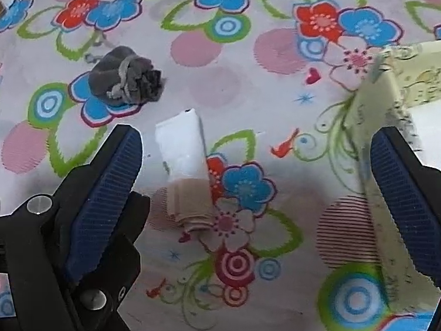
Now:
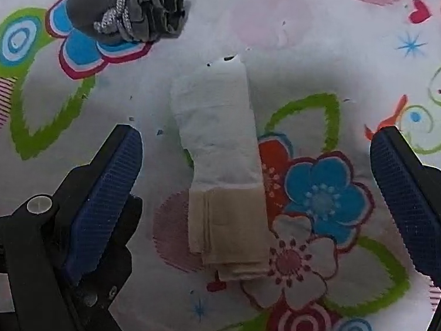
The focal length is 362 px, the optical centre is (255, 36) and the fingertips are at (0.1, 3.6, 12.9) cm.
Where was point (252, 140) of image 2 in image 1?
[202, 157]
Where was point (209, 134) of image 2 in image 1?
[178, 151]
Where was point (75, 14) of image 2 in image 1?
[93, 87]
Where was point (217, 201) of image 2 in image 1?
[183, 184]
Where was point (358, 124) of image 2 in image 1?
[266, 145]
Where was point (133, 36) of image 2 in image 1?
[131, 100]
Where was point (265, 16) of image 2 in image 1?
[211, 86]
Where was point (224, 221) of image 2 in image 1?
[187, 195]
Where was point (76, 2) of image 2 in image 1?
[93, 79]
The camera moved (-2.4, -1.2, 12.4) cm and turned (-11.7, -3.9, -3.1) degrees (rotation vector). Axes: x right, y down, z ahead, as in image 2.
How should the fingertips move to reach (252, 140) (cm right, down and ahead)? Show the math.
In image 1: (202, 157)
Lens distortion: too large to triangulate
Estimated depth: about 14.5 cm
Right of the camera = (x - centre x) * depth / focal length = (252 - 255) * 14.5 / 362 = -0.1 cm
Down from the camera = (y - centre y) * depth / focal length = (140 - 36) * 14.5 / 362 = 4.2 cm
Offset = (right, down, depth) - fingertips = (-0.1, 4.2, 14.5) - (0.1, 3.6, 12.9) = (-0.2, 0.6, 1.6) cm
Between the fingers? maybe
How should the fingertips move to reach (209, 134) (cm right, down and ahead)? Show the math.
In image 1: (178, 151)
Lens distortion: too large to triangulate
Estimated depth: about 14.7 cm
Right of the camera = (x - centre x) * depth / focal length = (209 - 255) * 14.7 / 362 = -1.9 cm
Down from the camera = (y - centre y) * depth / focal length = (134 - 36) * 14.7 / 362 = 4.0 cm
Offset = (right, down, depth) - fingertips = (-1.9, 4.0, 14.7) - (0.1, 3.6, 12.9) = (-2.0, 0.4, 1.8) cm
Between the fingers? no
